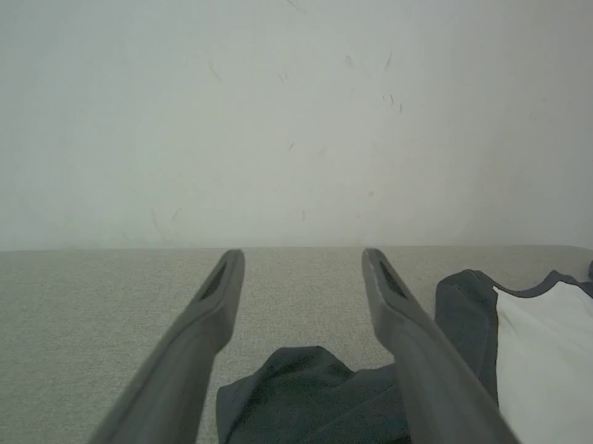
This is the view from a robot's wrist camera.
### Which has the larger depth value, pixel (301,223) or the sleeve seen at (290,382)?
pixel (301,223)

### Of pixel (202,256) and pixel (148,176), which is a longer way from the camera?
pixel (148,176)

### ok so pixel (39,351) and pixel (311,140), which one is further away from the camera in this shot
pixel (311,140)

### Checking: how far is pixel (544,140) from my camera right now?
about 54.2 cm

